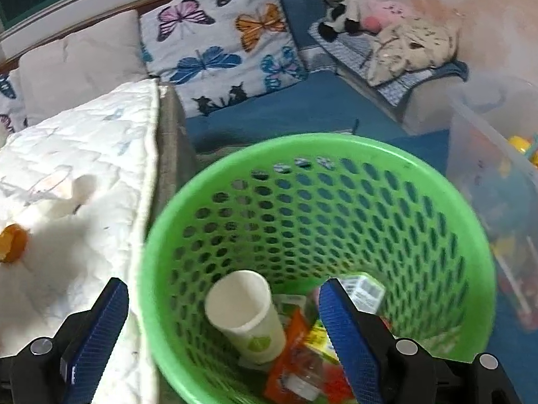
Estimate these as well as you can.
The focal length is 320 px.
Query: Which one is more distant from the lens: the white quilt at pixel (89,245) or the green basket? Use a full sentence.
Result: Checking the white quilt against the green basket, the farther from the camera turns out to be the green basket.
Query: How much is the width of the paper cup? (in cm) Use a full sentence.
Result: The paper cup is roughly 5.8 cm across.
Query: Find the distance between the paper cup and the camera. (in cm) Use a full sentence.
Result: In this image, the depth of the paper cup is roughly 29.2 cm.
